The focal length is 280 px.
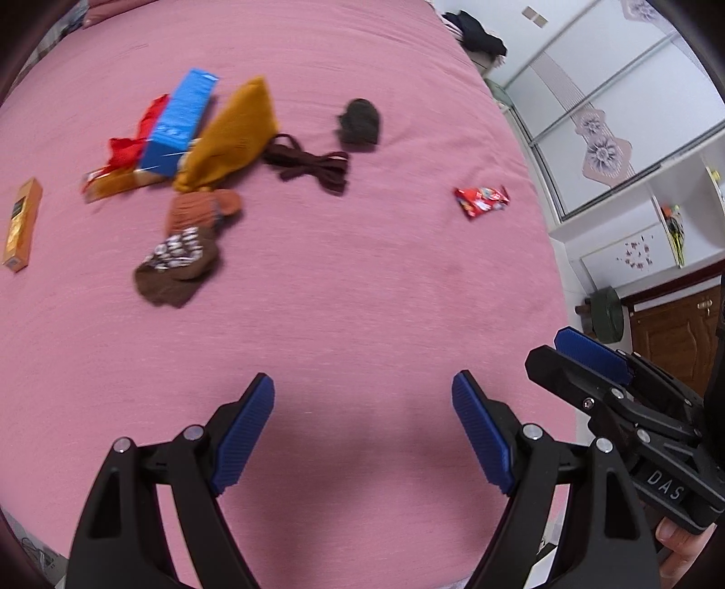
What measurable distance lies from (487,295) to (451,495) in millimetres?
250

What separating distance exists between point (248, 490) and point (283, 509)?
0.124ft

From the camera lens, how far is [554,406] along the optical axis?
1.107ft

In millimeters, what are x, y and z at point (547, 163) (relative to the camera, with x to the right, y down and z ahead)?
(1125, -864, 1268)

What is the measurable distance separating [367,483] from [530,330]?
29.8cm

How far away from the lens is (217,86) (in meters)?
0.277

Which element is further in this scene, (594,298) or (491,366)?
(594,298)

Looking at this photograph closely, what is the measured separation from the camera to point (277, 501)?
0.201 m

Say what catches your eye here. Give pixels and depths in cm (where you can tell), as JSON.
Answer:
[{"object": "blue box", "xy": [179, 122], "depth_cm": 19.2}, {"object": "pink bed", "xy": [362, 295], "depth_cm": 27.5}, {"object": "small orange box", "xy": [21, 224]}, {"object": "mustard cloth", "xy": [233, 135], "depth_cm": 19.6}, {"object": "red snack wrapper", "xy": [481, 201], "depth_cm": 35.0}, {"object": "black balled sock", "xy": [360, 122], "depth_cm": 29.0}]

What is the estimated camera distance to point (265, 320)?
0.239 meters

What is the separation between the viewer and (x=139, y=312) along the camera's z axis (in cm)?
19.8

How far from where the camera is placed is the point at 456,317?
0.307 meters

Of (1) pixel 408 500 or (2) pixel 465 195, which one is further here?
(2) pixel 465 195

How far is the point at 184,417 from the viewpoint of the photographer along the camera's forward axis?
0.636 ft

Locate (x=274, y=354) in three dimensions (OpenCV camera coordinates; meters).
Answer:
(-0.078, 0.044, 0.234)

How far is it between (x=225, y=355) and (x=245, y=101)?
0.726 ft

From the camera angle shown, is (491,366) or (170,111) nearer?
(170,111)

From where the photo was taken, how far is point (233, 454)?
68 millimetres
